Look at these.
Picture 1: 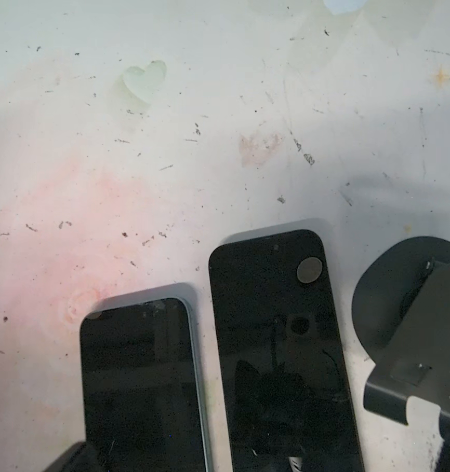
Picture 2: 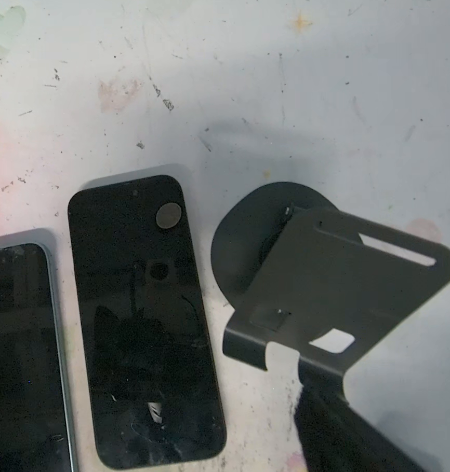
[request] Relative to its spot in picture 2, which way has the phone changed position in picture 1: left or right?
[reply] Right.
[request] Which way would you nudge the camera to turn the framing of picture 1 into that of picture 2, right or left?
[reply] Right.
